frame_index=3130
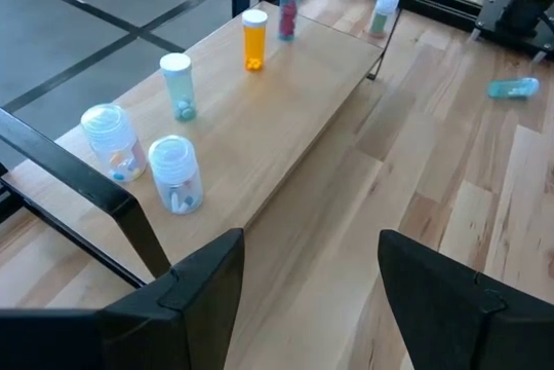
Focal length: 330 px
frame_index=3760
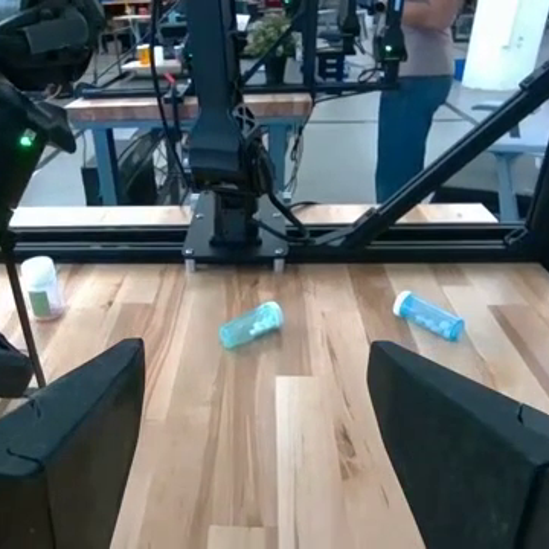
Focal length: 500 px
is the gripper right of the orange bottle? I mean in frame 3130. Yes.
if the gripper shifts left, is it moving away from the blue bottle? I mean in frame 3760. Yes.
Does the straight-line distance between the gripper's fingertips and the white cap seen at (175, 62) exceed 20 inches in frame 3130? No.
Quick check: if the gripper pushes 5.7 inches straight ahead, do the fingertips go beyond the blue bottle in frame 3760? No.
